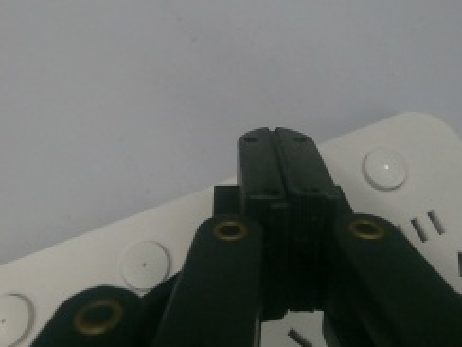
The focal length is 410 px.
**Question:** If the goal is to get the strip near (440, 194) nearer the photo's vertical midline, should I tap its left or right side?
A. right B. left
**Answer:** A

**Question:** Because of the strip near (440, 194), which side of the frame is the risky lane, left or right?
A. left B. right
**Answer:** B

